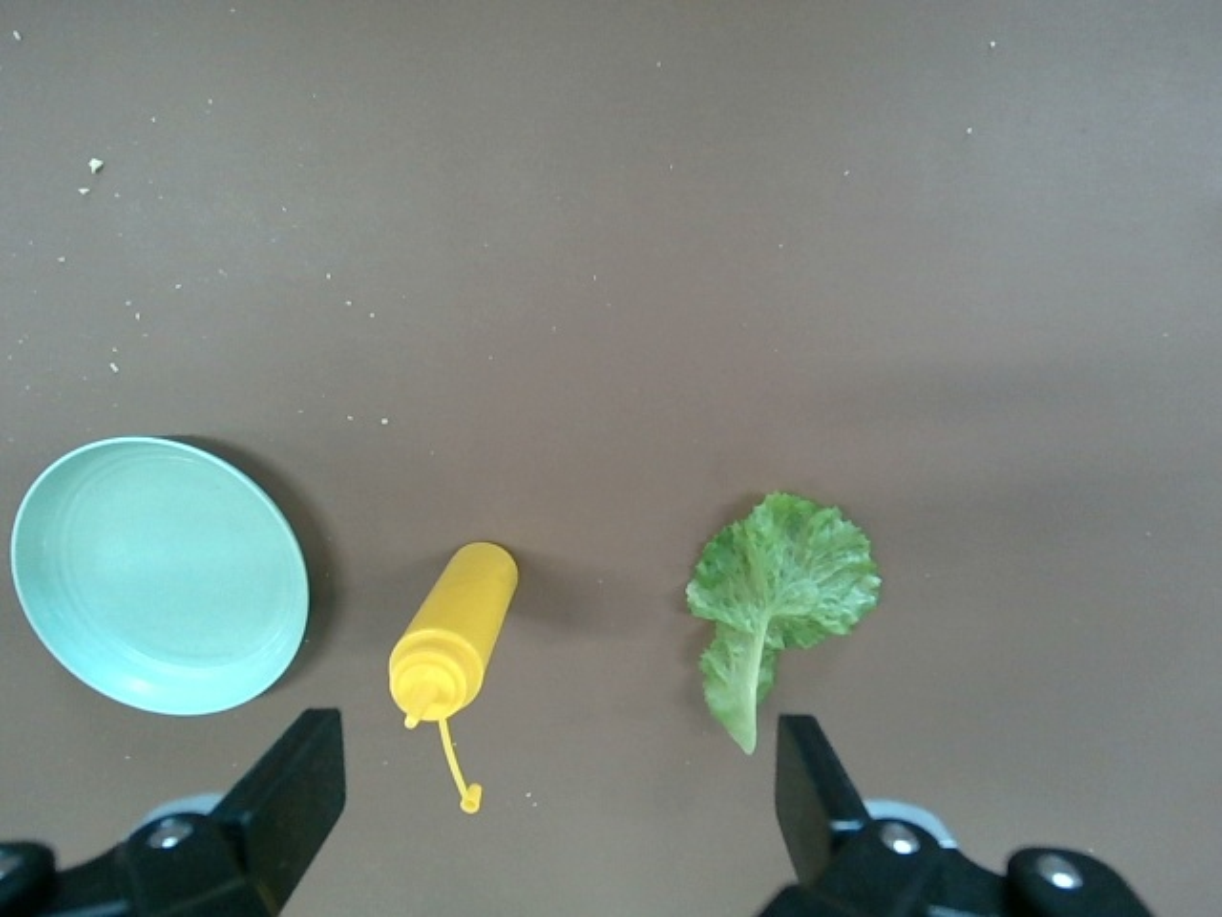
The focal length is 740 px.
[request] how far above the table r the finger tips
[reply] About 32.1 cm
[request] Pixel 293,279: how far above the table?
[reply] About 0.0 cm
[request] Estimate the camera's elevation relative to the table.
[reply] About 46.4 cm
